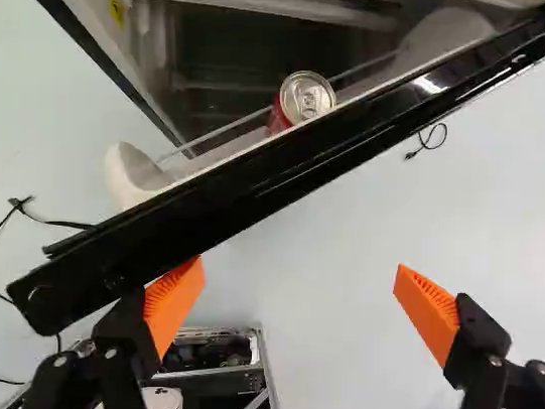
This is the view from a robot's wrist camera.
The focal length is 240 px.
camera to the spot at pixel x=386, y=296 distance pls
1.038 metres

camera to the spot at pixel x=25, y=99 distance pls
0.810 metres

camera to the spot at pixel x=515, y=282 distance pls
1.148 metres

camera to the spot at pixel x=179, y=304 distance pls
0.148 metres

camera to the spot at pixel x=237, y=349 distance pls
0.817 metres

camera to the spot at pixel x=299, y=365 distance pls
0.970 metres

